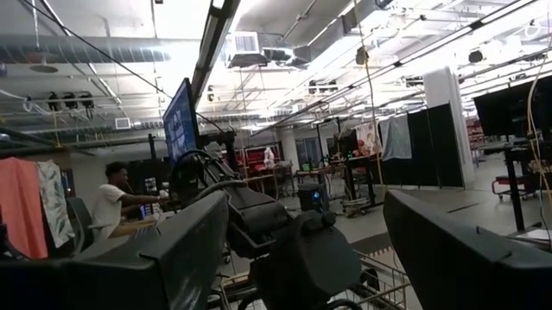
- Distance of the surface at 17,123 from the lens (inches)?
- 197.6 inches
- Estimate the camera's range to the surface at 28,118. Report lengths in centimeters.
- 503.8 centimeters
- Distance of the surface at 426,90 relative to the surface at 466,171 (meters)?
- 1.697 meters
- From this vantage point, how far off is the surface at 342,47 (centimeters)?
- 436.5 centimeters
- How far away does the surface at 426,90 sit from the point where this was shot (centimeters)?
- 536.3 centimeters
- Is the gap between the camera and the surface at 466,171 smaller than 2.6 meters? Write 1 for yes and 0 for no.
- 0
